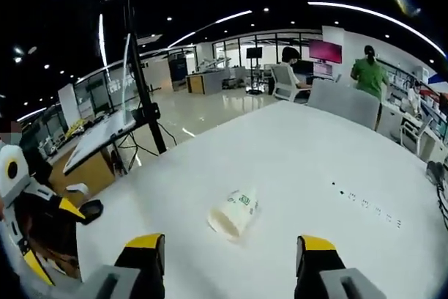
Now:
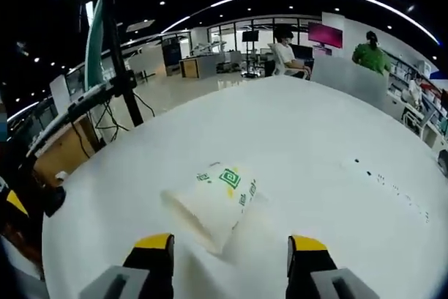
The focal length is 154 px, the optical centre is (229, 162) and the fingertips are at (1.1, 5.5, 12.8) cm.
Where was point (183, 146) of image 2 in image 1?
[207, 174]
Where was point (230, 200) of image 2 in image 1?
[244, 212]
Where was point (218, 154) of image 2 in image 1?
[234, 180]
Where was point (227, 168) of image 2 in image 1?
[243, 194]
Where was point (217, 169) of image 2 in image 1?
[237, 195]
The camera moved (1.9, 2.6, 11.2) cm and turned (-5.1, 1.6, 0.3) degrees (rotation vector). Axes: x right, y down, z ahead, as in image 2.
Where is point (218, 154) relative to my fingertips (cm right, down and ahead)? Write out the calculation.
In image 1: (234, 180)
Lens distortion: small
Without the rotation = (234, 180) rotated by (5.1, -1.6, -0.3) degrees = (230, 166)
Shift in x = 230 - 218 = 12 px
Pixels from centre = 230 - 229 = 1 px
Depth = (focal length * move right - pixels from centre * move ahead) / shift = (154 * 1.9 - 1 * 11.2) / 12 = (292.6 - 11.2) / 12 = 281.4 / 12 = 23.4 cm
Right of the camera = (x - centre x) * depth / focal length = (218 - 229) * 23.4 / 154 = -1.7 cm
Down from the camera = (y - centre y) * depth / focal length = (154 - 162) * 23.4 / 154 = -1.2 cm
From the fingertips = (right, down, depth) - fingertips = (-1.7, -1.2, 23.4) - (1.1, 5.5, 12.8) = (-2.8, -6.7, 10.6) cm
If I closed now, would that point be between the fingertips? no
